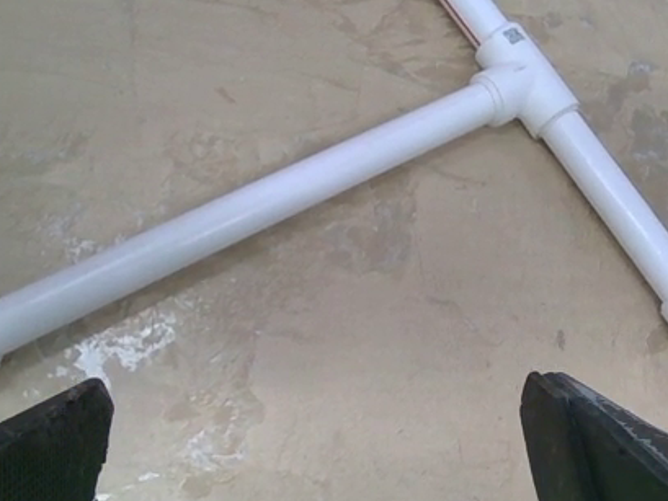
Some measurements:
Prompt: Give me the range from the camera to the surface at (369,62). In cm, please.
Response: Approx. 44.0 centimeters.

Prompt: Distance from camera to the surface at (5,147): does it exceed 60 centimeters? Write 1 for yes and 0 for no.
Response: 0

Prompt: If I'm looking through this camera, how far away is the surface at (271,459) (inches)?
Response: Approx. 13.6 inches.

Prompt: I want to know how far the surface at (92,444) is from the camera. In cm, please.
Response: Approx. 13.1 centimeters.

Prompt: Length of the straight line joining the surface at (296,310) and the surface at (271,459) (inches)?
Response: Approx. 3.1 inches.

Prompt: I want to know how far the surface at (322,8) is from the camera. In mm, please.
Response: Approx. 452 millimeters.

